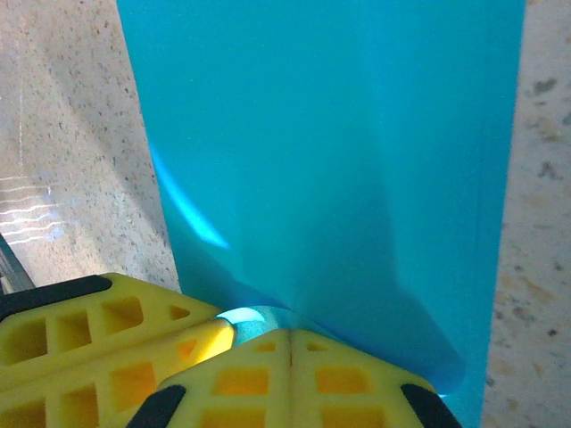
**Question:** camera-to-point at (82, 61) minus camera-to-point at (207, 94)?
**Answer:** Roughly 2.3 in

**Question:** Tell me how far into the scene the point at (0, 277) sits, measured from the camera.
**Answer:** Roughly 21.8 in

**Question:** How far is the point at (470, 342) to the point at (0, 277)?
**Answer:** Roughly 27.5 in

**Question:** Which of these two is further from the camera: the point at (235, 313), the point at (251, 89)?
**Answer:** The point at (235, 313)

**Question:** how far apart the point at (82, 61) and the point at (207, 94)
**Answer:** Roughly 3.9 in

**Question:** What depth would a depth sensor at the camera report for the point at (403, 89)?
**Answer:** Roughly 2.4 in

